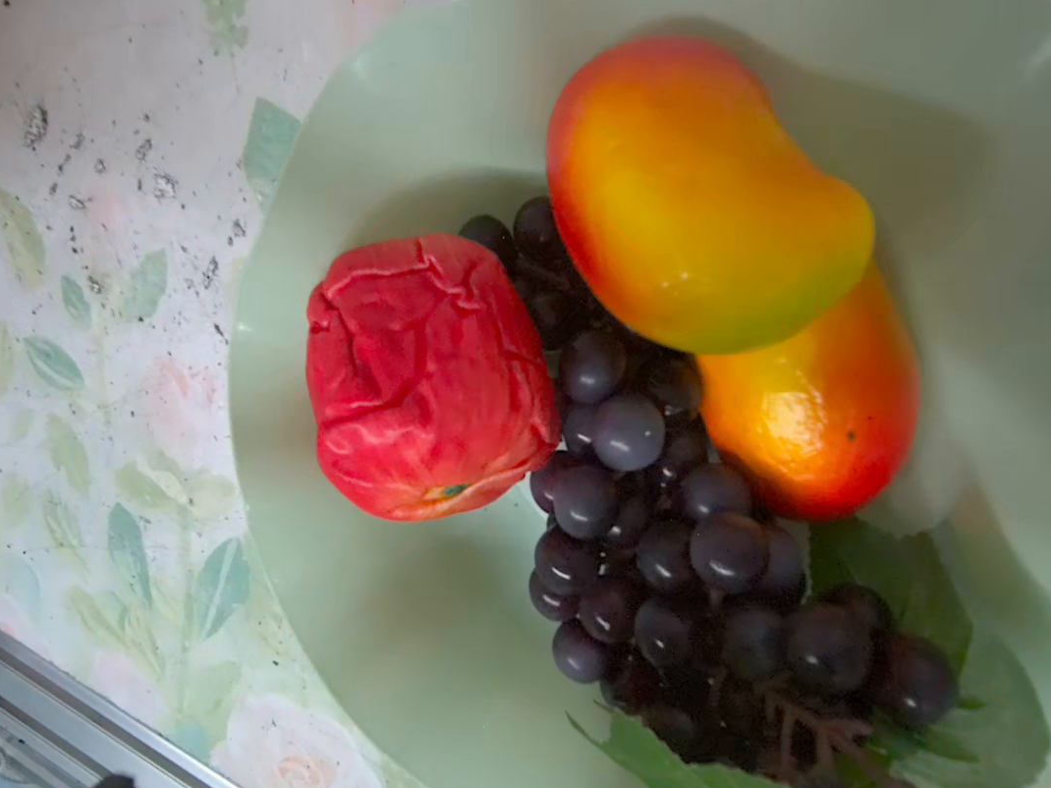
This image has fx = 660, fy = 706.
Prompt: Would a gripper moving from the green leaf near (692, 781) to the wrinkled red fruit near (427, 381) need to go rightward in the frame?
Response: no

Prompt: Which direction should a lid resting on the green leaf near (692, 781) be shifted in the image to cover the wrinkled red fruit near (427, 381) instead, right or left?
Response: left

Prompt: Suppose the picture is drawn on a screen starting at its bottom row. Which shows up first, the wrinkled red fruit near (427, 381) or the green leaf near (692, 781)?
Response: the green leaf

